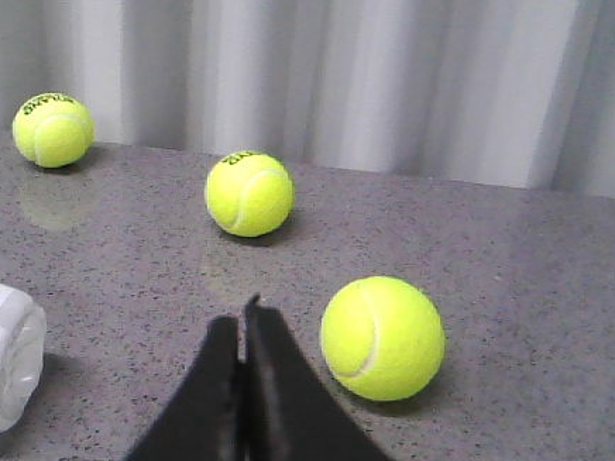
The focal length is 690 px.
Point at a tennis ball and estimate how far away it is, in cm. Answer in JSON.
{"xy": [381, 327], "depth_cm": 35.6}
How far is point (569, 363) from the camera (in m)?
0.42
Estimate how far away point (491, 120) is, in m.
0.65
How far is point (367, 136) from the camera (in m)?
0.66
